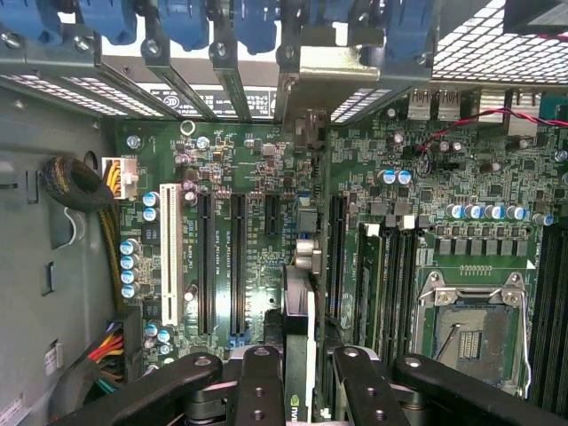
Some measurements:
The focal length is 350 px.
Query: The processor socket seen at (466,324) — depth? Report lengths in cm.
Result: 23.2 centimeters.
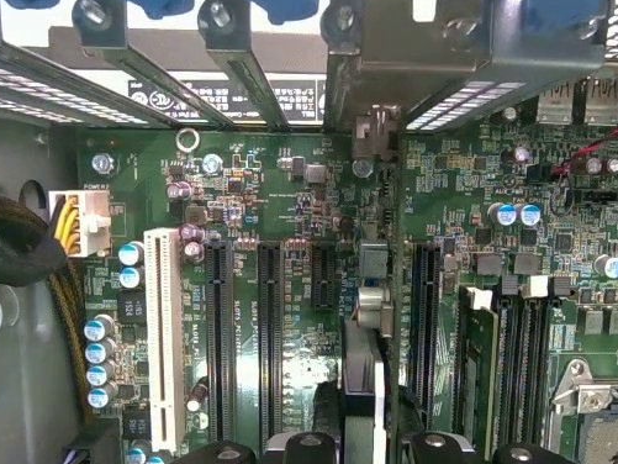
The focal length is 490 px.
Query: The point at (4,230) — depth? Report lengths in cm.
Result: 14.5 centimeters.
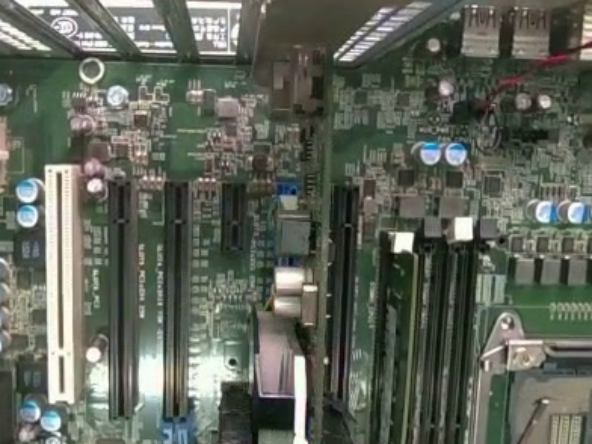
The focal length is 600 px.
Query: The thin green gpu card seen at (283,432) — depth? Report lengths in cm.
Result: 12.7 centimeters.
